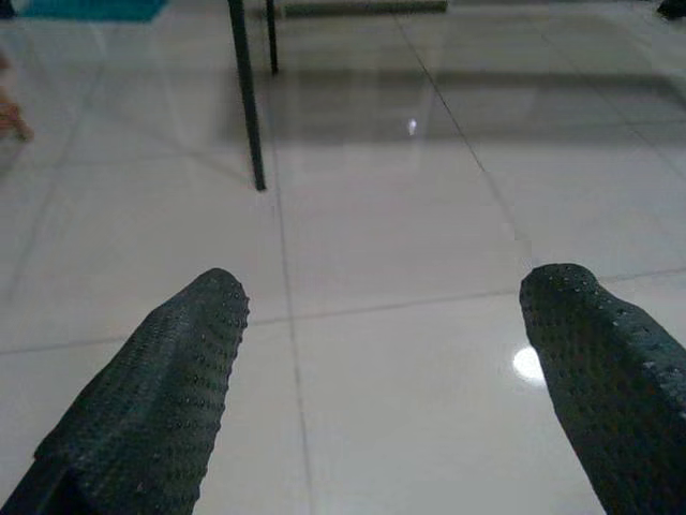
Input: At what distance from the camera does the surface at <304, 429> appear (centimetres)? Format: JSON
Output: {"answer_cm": 69.5}
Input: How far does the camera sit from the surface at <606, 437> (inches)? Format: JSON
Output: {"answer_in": 2.8}
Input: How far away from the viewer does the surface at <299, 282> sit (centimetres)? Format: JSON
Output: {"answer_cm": 86.4}
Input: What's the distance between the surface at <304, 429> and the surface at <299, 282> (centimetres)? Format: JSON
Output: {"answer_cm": 28.2}
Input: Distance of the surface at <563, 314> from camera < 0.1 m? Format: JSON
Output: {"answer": true}
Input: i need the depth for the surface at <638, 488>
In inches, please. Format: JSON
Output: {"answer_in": 2.6}
